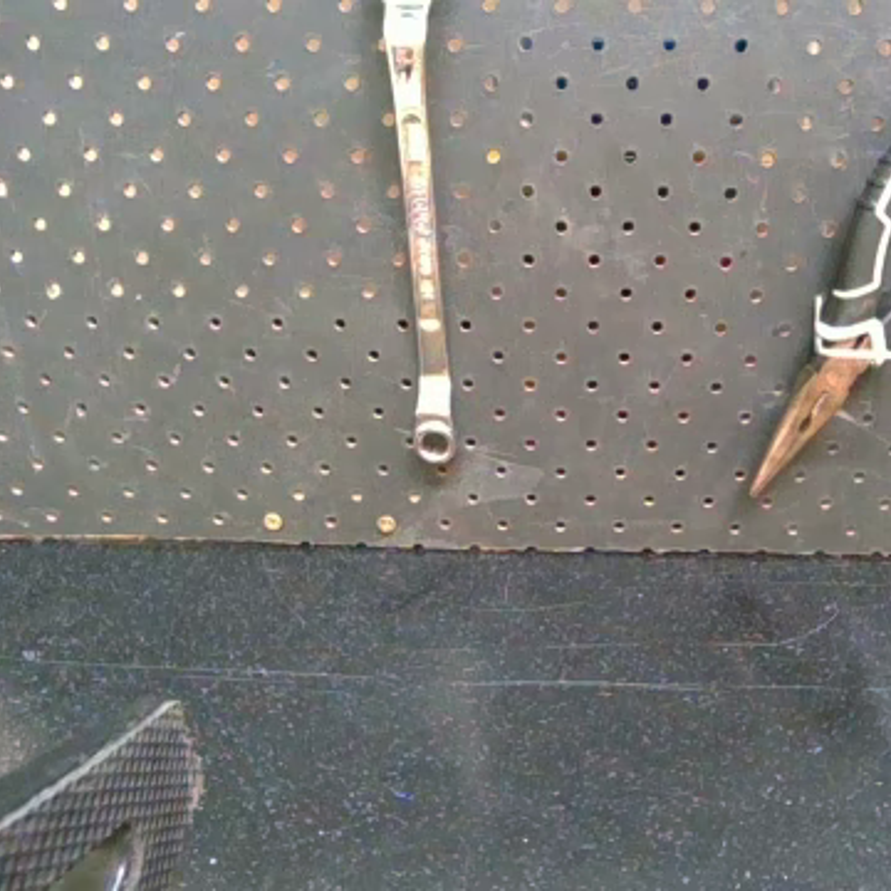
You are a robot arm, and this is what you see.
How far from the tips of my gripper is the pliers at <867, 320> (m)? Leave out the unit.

0.254

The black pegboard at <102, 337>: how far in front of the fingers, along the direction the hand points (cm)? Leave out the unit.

24.2

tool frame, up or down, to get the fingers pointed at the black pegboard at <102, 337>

down

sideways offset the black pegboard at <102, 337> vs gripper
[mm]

212 left

